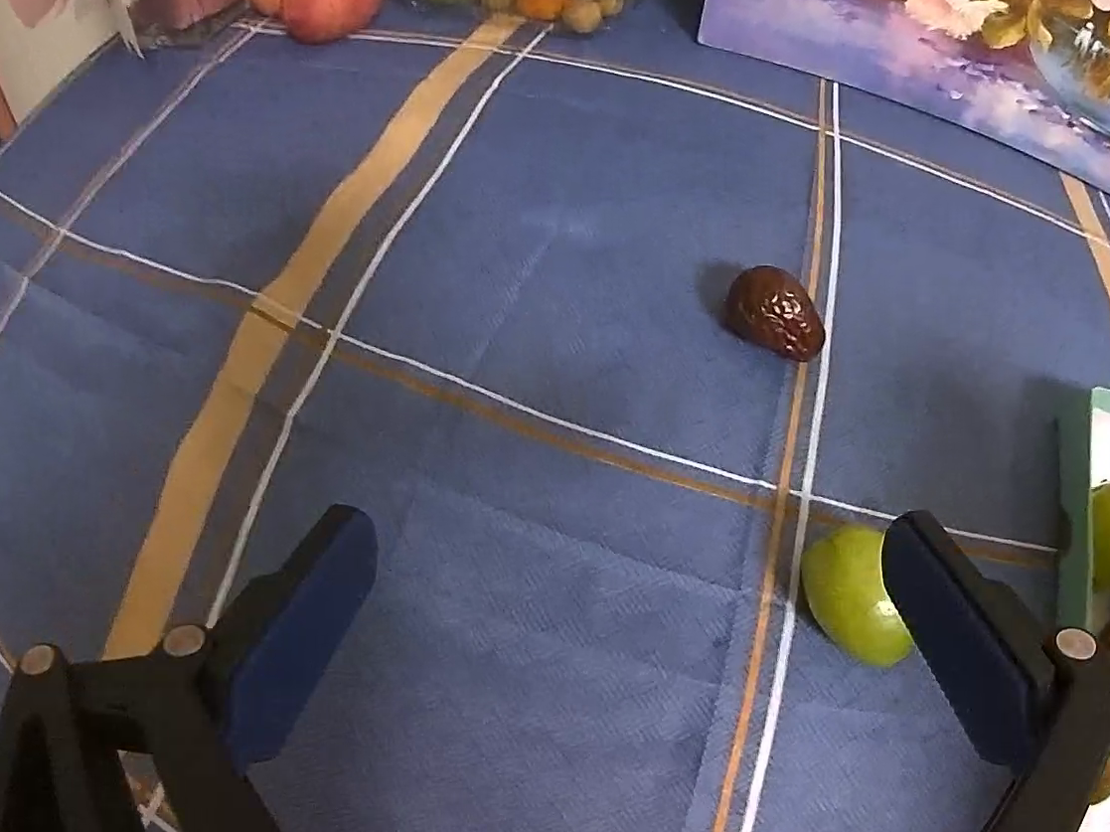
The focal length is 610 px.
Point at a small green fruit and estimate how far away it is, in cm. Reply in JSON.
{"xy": [843, 580], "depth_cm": 17.1}
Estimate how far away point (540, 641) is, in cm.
17.9
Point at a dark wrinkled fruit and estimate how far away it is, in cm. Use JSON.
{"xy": [771, 310], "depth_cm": 23.2}
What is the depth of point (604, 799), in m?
0.15
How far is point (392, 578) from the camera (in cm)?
18.4
